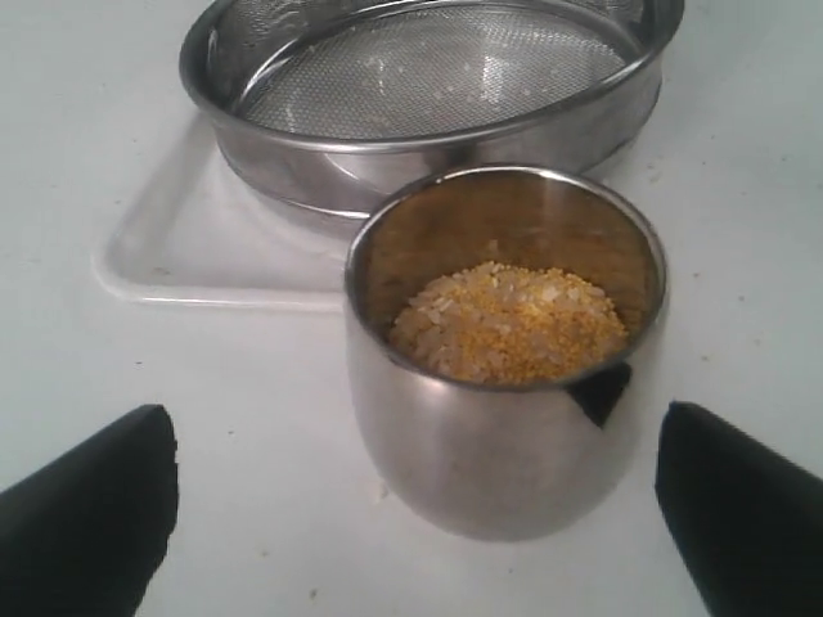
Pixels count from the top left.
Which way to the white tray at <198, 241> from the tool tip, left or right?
left

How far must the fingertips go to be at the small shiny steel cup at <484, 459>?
1.4 centimetres

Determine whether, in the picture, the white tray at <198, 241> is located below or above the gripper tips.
above

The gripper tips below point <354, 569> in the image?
no

